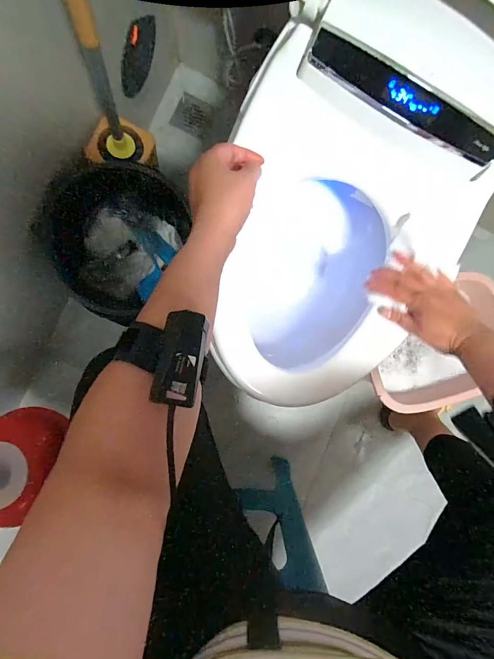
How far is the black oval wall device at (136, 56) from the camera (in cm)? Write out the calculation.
Edges: (146, 15), (129, 98)
Actual span ~ 16.2 cm
Span in pixels = sqrt((146 - 129)**2 + (98 - 15)**2) = 85 px
Focal length ~ 340 px
Depth = focal length * actual span / span in pixels = 340 * 16.2 / 85 = 64.8 cm
